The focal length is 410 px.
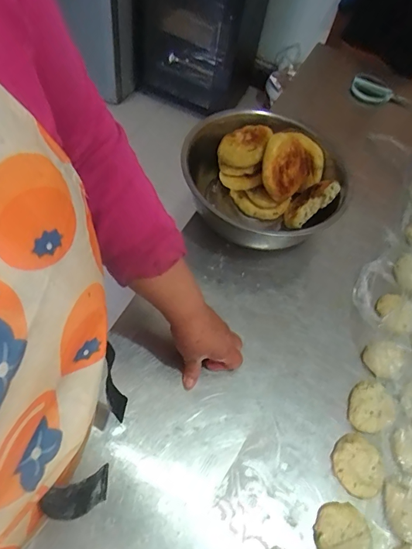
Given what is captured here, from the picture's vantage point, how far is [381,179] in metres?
0.87

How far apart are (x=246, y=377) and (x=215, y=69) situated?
5.787 feet

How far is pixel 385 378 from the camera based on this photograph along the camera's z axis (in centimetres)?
60.3

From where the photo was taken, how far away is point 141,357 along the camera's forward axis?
58.9cm

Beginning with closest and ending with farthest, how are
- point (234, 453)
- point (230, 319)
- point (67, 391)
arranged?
1. point (67, 391)
2. point (234, 453)
3. point (230, 319)

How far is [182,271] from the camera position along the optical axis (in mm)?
466

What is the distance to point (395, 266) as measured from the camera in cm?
71.0

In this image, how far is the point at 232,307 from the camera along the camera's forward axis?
64.8 centimetres

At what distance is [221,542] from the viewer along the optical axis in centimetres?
47.7

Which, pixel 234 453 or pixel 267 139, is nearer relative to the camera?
pixel 234 453

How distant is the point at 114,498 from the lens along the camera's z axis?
1.607 ft

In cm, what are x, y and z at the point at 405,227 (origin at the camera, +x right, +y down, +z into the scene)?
(38.9, -9.1, 79.2)

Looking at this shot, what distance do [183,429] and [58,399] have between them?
0.992 feet

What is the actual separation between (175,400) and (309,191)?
1.450ft

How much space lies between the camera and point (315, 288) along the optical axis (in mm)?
697

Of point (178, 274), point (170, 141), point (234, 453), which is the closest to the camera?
point (178, 274)

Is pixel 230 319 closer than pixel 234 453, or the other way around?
pixel 234 453

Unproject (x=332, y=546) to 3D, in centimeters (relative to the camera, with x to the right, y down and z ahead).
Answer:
(14.8, 32.0, 47.7)

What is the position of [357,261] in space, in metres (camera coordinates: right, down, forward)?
(0.278, -0.024, 0.746)

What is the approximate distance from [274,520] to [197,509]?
9.9 cm

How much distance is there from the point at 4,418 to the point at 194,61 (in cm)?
207.0

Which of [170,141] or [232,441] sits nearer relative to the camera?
[232,441]

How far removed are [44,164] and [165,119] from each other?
207.9 centimetres
